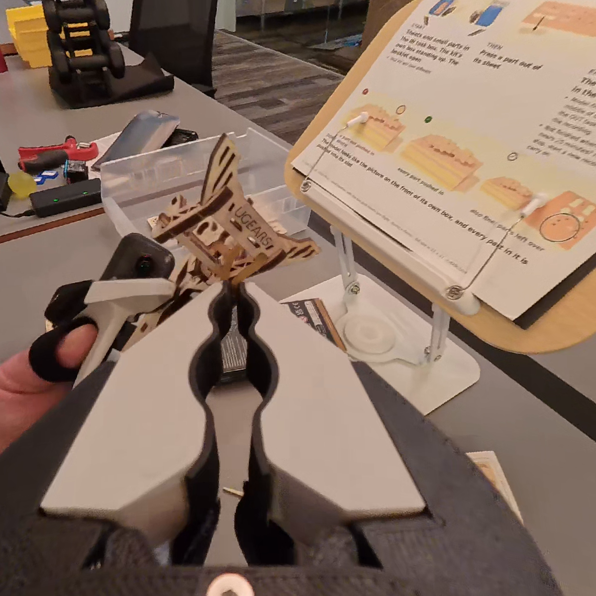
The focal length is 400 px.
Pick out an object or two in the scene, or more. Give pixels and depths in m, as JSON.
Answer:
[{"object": "grey table", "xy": [564, 466], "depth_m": 0.427}, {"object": "instruction sheet", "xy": [533, 94], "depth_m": 0.362}, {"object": "thin tan strip", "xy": [244, 270], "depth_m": 0.153}, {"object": "wooden model", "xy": [223, 215], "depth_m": 0.153}]

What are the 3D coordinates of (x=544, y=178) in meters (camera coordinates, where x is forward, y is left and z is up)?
(0.339, -0.178, 0.086)

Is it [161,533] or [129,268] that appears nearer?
[161,533]

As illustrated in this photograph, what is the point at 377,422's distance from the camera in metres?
0.08

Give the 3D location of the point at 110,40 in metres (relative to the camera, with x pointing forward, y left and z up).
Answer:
(1.051, 0.508, 0.685)

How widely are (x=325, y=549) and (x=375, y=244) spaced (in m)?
0.33

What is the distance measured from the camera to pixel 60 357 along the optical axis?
0.18 m

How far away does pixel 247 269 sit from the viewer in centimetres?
15.2

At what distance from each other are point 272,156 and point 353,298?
314 mm

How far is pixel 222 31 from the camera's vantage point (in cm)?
487.9

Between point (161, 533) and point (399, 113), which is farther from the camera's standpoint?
point (399, 113)

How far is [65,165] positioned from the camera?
2.426 feet

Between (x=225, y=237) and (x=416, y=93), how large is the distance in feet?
1.12

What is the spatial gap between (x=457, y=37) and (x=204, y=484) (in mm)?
465

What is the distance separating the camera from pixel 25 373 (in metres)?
0.20

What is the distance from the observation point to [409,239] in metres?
0.37

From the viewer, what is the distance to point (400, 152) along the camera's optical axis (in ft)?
1.34
